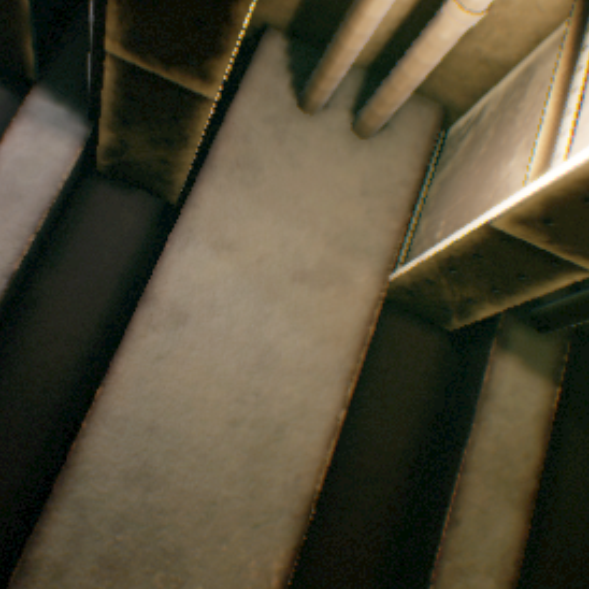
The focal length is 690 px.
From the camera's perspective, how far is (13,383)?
4436 mm

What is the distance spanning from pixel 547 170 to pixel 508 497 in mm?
2236

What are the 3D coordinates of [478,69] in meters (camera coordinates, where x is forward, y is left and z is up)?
(5.17, -1.26, 1.63)

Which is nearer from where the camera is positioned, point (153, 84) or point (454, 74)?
point (153, 84)

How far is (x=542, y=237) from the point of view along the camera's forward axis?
3901 millimetres

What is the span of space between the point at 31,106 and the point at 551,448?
452cm

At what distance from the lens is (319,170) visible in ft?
16.9

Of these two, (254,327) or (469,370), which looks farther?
(469,370)

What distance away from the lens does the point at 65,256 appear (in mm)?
4757

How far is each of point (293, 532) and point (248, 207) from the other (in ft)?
7.10

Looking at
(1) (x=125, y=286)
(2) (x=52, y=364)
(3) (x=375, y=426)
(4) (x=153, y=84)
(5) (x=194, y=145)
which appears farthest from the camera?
(3) (x=375, y=426)

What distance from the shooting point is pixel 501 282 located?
180 inches

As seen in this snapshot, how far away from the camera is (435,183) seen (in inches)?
220

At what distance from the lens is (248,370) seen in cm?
461

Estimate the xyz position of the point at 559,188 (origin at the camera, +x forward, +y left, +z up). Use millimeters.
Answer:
(3468, -1190, 510)

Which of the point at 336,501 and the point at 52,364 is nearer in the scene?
the point at 52,364

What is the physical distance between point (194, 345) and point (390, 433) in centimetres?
160

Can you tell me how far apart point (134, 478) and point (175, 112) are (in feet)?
7.35

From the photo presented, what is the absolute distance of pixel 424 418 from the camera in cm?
530

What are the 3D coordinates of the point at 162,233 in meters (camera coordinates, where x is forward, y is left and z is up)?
(5.03, 1.01, 0.46)

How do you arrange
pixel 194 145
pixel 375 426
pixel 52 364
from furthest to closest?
pixel 375 426 > pixel 52 364 > pixel 194 145

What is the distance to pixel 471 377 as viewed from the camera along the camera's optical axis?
5.23m

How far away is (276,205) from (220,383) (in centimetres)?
135
